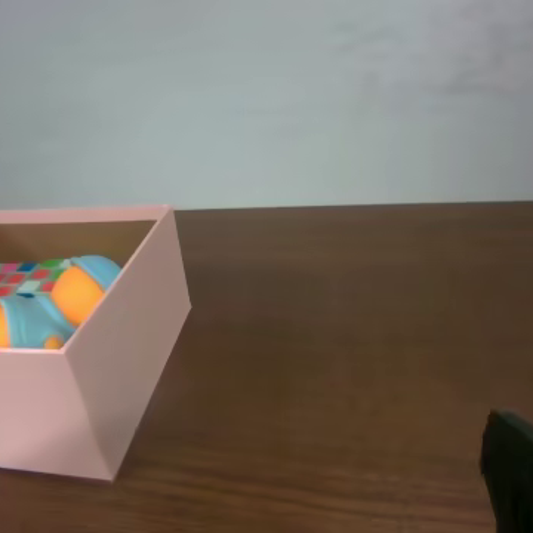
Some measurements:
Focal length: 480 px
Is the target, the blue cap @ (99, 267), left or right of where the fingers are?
Left.
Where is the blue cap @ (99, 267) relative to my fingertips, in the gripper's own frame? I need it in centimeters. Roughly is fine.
Left: 8 cm; down: 6 cm; forward: 22 cm.
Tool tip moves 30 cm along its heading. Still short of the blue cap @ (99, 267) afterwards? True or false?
False.
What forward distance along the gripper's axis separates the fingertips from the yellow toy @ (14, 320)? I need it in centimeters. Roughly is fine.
17 cm.
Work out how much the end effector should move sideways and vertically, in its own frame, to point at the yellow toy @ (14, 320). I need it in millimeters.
Left: 126 mm; down: 76 mm.
